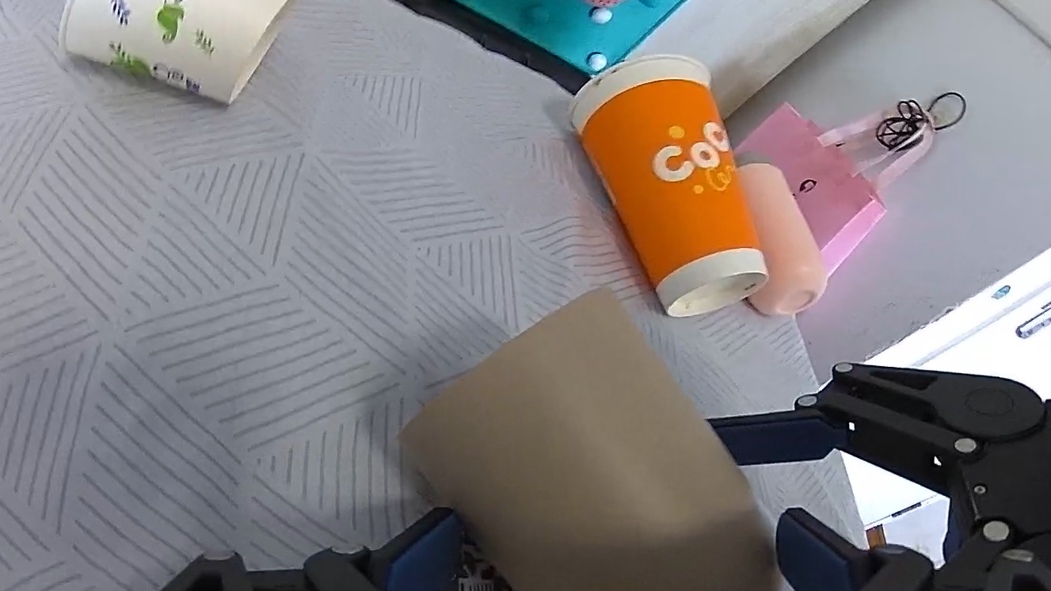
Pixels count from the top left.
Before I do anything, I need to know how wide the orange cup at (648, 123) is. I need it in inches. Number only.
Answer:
2.7
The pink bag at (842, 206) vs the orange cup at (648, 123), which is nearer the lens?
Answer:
orange cup
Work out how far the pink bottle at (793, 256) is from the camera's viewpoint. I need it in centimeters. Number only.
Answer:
36.9
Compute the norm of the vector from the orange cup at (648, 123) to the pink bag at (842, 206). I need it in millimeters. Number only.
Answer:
692
